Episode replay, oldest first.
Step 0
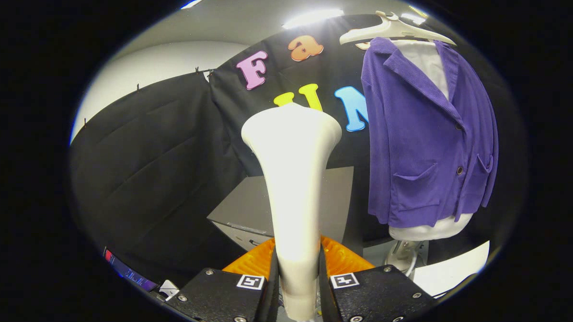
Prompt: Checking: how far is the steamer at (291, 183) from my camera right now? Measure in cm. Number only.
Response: 10.8

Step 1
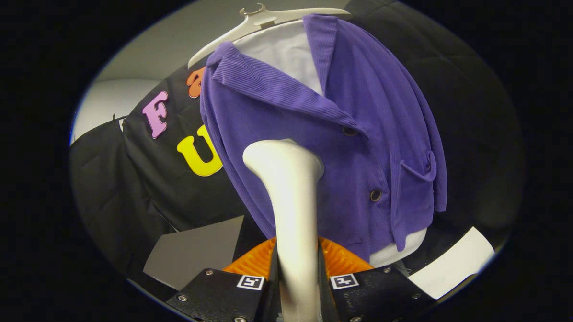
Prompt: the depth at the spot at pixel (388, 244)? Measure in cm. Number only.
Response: 23.5

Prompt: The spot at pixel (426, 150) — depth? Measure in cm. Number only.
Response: 18.4

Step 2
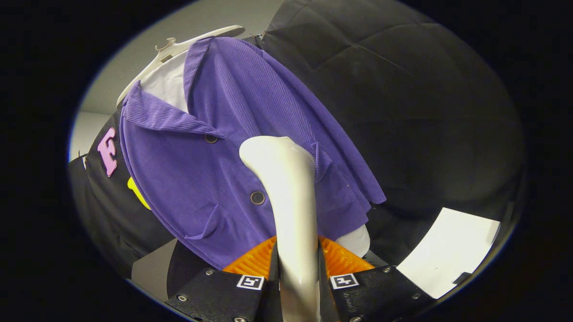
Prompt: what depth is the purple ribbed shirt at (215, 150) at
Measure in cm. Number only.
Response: 20.9

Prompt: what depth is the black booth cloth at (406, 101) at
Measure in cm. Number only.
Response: 39.1

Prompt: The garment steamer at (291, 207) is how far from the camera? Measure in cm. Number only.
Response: 11.1

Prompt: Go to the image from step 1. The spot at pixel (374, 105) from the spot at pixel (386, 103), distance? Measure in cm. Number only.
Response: 1.8

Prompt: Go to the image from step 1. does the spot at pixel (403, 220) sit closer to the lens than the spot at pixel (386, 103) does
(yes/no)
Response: No

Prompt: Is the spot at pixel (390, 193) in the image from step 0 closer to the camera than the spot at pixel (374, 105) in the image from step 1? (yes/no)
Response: No

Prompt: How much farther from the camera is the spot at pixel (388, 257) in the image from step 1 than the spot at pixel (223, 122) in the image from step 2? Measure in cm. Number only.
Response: 4.4

